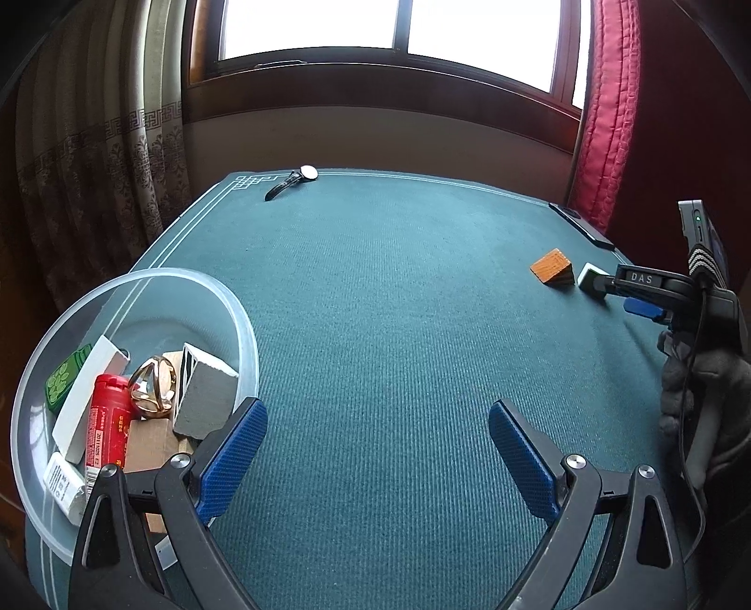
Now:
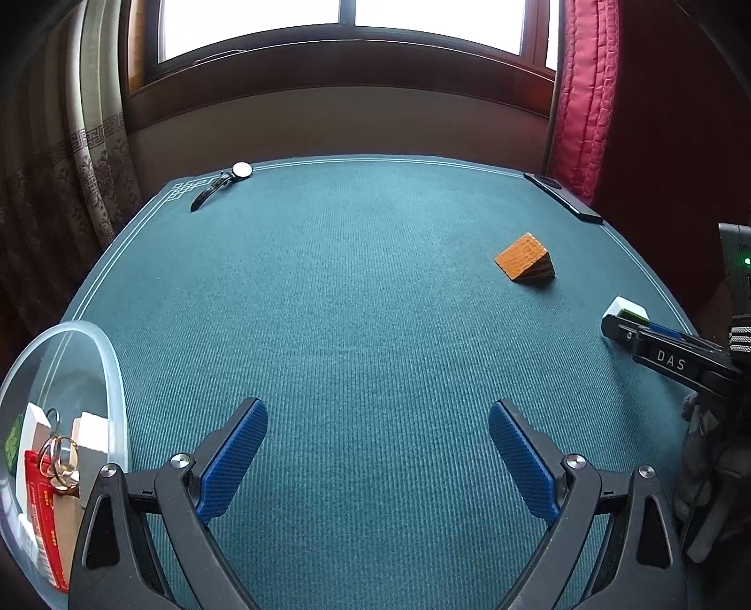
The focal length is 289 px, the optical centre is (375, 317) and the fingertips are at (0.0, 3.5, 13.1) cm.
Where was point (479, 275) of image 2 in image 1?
[519, 277]
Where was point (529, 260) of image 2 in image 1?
[557, 268]
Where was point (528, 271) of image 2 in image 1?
[556, 277]
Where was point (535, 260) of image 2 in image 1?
[561, 268]
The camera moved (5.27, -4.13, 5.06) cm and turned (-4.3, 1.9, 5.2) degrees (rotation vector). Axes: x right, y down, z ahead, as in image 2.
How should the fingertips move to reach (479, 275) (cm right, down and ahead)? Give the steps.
Match in image 1: (519, 277)
Lens distortion: too large to triangulate
Depth ≈ 22.8 cm
Right of the camera ≈ 8.7 cm
Down from the camera ≈ -3.5 cm
Offset = (right, down, depth) − fingertips = (8.7, -3.5, 22.8) − (0.0, 3.5, 13.1) = (8.7, -7.0, 9.7) cm
Between the fingers? no
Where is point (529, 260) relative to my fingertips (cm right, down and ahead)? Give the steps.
Match in image 1: (557, 268)
Lens distortion: too large to triangulate
Depth ≈ 21.9 cm
Right of the camera ≈ 13.2 cm
Down from the camera ≈ -4.9 cm
Offset = (right, down, depth) − fingertips = (13.2, -4.9, 21.9) − (0.0, 3.5, 13.1) = (13.2, -8.4, 8.8) cm
Between the fingers? no
